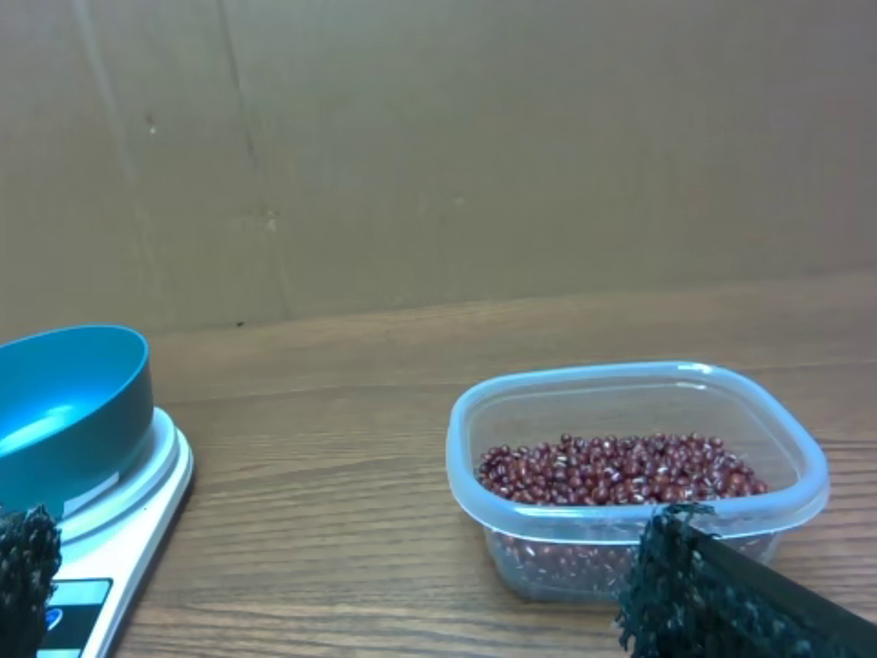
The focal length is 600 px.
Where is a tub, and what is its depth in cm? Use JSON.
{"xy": [505, 521], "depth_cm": 25.2}
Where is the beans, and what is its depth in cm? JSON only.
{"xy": [618, 468], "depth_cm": 30.9}
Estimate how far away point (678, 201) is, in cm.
54.7
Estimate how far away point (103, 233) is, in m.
0.640
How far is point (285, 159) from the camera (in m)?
0.578
